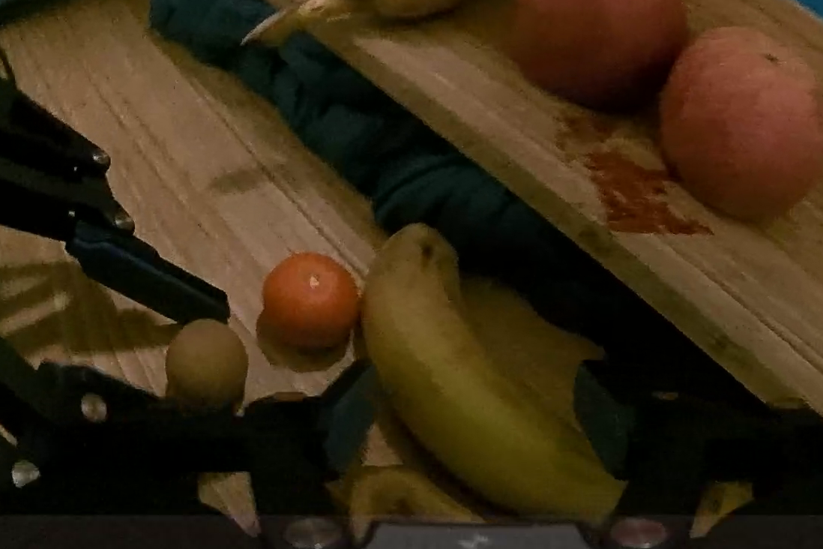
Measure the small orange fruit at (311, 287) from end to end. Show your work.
True span ≈ 3.2 cm
Edge pixels: (311, 253), (311, 349)
Apparent span = 349 − 253 = 96 px
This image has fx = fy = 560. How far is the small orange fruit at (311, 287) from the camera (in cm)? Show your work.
Depth = focal length × true span / apparent span = 560 × 3.2 / 96 = 18.7 cm
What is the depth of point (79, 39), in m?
0.272
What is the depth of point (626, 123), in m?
0.205
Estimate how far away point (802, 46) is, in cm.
18.5
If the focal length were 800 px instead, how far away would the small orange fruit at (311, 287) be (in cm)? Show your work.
Depth = focal length × true span / apparent span = 800 × 3.2 / 96 = 26.7 cm
